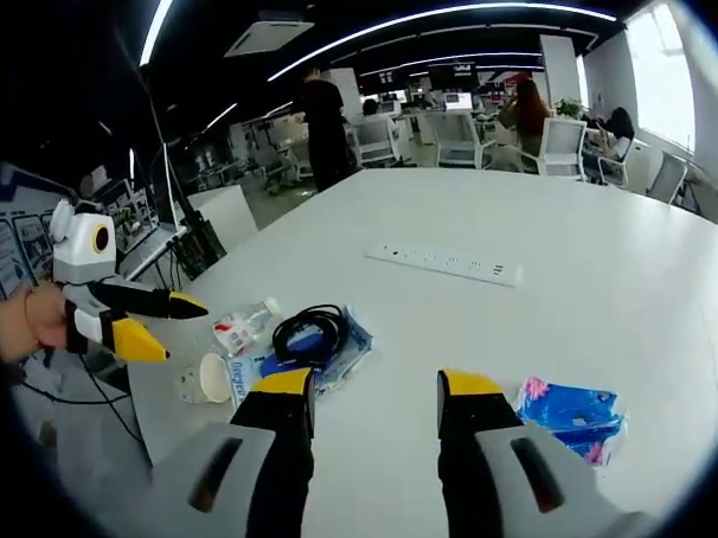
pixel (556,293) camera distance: 293mm
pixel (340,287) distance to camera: 443mm
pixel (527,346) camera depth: 249mm
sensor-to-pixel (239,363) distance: 322mm
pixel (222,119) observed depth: 4254mm
